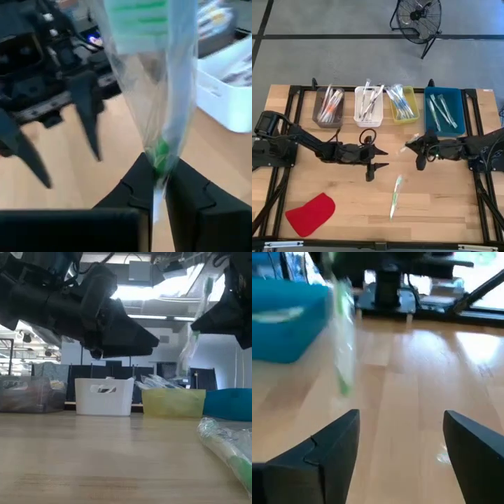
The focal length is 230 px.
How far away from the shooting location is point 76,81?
0.686 feet

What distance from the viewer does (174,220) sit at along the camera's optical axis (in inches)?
3.25

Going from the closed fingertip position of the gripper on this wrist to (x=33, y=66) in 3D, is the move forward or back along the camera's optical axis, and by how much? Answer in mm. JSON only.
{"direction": "forward", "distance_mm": 97}

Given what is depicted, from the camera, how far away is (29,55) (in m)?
0.20

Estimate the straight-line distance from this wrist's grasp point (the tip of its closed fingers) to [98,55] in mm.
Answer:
154

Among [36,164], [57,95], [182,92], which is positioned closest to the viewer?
[182,92]

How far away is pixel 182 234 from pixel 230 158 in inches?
9.38

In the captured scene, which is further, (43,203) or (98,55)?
(43,203)

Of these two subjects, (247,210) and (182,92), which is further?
(182,92)

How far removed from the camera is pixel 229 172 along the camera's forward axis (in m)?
0.27

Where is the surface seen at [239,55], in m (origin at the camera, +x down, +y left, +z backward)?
(-0.120, -0.192, -0.372)

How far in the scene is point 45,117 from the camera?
23.4cm

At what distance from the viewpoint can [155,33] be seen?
0.273 feet

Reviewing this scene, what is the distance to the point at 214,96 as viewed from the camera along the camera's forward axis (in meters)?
0.30

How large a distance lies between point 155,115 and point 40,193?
0.953ft

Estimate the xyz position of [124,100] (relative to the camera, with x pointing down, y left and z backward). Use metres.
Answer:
(-0.050, 0.003, -0.443)

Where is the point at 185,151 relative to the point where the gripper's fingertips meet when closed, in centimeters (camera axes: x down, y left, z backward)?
(1.7, -6.6, -20.2)

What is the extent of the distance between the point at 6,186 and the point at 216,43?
0.46 meters

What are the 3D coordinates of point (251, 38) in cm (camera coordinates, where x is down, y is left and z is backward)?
(-14.9, -21.5, -37.4)

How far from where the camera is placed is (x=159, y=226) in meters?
0.24

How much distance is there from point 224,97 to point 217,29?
0.22m

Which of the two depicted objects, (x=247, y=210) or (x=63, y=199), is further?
(x=63, y=199)

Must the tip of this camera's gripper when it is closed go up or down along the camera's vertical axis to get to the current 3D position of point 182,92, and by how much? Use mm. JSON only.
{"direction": "up", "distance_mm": 31}

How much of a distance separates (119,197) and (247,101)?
0.25 metres

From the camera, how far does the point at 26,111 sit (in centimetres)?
21.9

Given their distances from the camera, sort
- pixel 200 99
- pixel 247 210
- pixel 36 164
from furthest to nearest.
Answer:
1. pixel 200 99
2. pixel 36 164
3. pixel 247 210

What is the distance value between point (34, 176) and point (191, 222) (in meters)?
0.34
